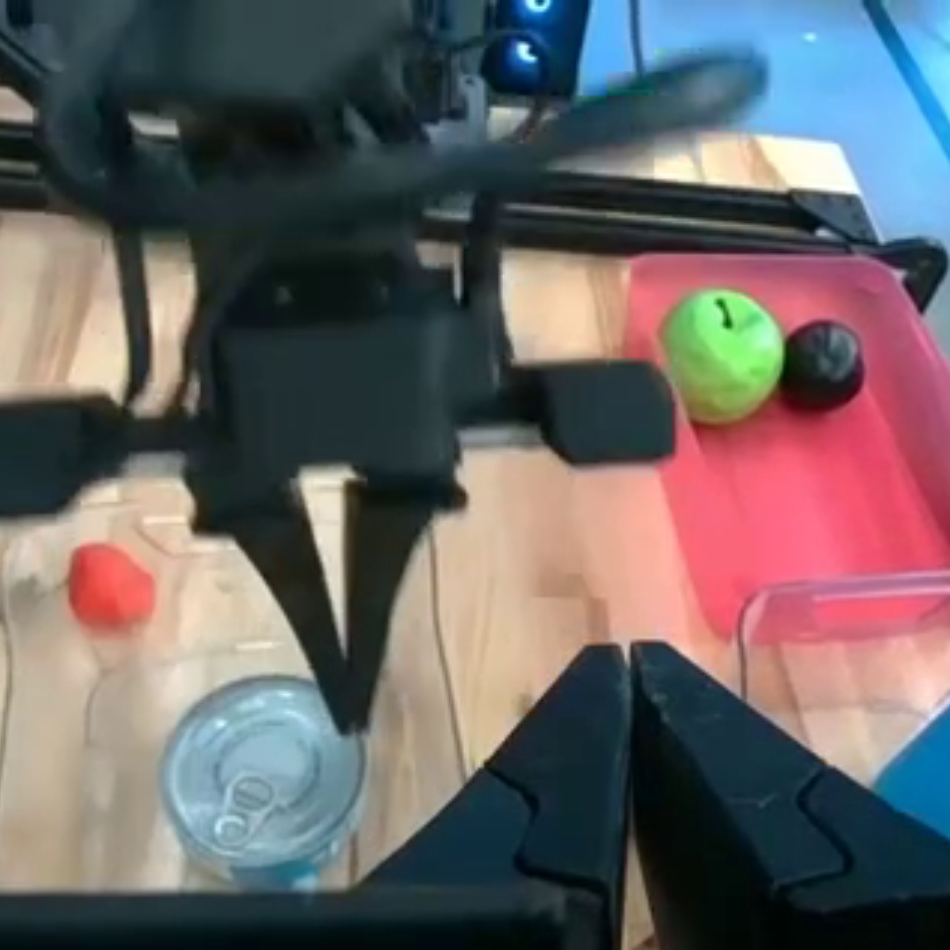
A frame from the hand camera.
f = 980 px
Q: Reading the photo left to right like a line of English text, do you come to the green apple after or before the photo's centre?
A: after
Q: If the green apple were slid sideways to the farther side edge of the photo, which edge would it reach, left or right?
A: left
